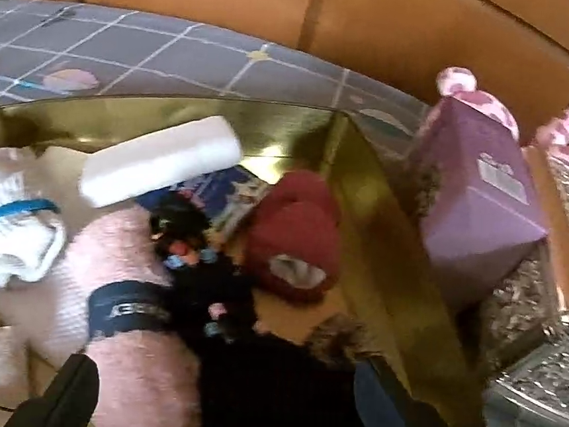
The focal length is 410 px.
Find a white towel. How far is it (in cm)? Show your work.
Pixel: (149, 162)
Opposite edges: (79, 185), (235, 135)
Apparent span = √((235 − 79)² + (185 − 135)²) = 164 px
Physical span ≈ 9.9 cm
Distance = focal length × physical span / apparent span = 410 × 9.9 / 164 = 24.8 cm
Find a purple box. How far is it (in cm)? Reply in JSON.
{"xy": [480, 219], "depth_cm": 18.4}
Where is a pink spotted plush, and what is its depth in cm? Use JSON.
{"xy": [558, 132], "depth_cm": 26.2}
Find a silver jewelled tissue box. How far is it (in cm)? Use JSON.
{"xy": [568, 347], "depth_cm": 14.6}
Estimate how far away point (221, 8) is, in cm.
50.4
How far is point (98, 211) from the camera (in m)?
0.23
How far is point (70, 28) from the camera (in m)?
0.47
